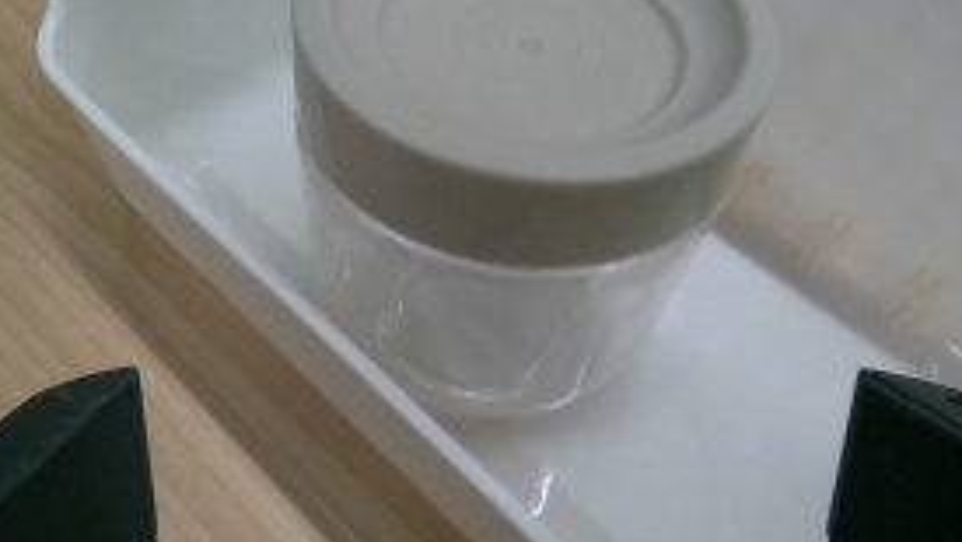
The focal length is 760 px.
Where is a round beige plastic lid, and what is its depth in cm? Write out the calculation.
Pixel: (533, 71)
Edge pixels: (299, 101), (767, 101)
Span in pixels = 767 - 299 = 468 px
Physical span ≈ 7.2 cm
Depth = focal length * physical span / span in pixels = 760 * 7.2 / 468 = 11.7 cm
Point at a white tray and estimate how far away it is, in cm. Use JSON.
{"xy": [935, 246], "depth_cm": 18.5}
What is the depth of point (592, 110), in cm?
11.9
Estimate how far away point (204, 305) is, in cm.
20.0
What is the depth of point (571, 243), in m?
0.113
